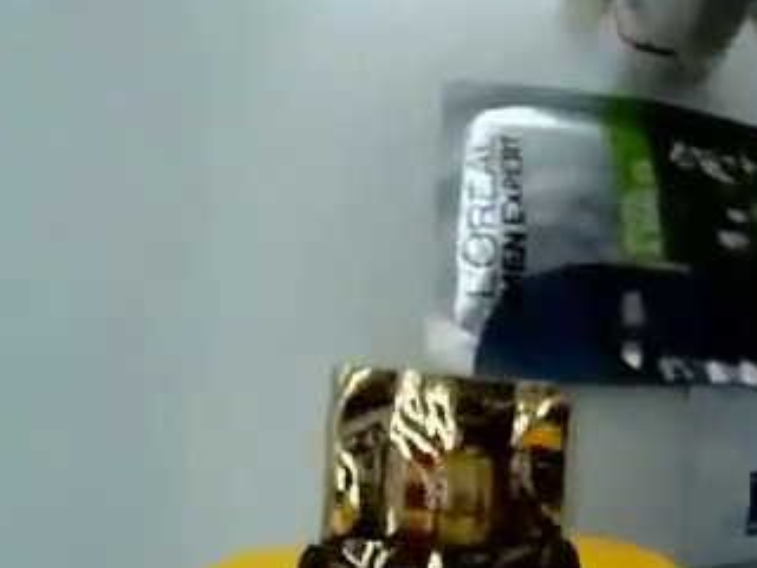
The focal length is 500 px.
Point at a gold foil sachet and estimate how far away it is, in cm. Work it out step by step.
Position in the image: (448, 465)
Edges: (330, 484), (562, 501)
Apparent size = √((562 − 330)² + (501 − 484)²) = 233 px
True size ≈ 6.2 cm
Depth = focal length × true size ÷ apparent size = 500 × 6.2 ÷ 233 = 13.3 cm
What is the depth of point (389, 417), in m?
0.131
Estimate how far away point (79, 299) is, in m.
0.165
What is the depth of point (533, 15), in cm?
19.8
